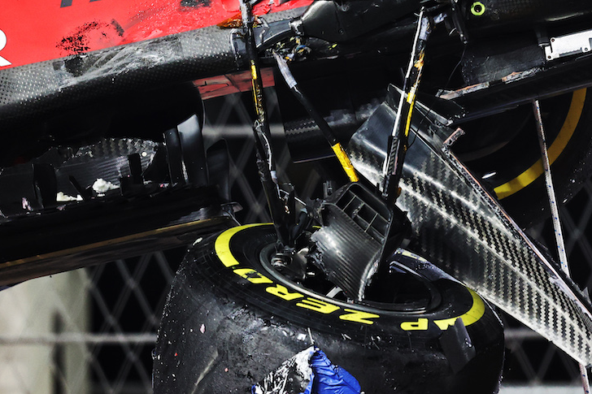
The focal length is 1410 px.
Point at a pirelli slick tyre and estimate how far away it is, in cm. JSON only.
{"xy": [371, 339], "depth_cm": 259.2}
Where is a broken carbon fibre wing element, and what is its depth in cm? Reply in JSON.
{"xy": [489, 247], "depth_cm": 277.4}
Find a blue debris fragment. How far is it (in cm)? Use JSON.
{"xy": [333, 391], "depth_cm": 257.3}
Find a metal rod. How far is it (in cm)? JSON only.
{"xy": [563, 261], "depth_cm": 303.1}
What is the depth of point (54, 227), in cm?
309.3
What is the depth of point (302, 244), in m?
2.771
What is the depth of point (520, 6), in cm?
279.4
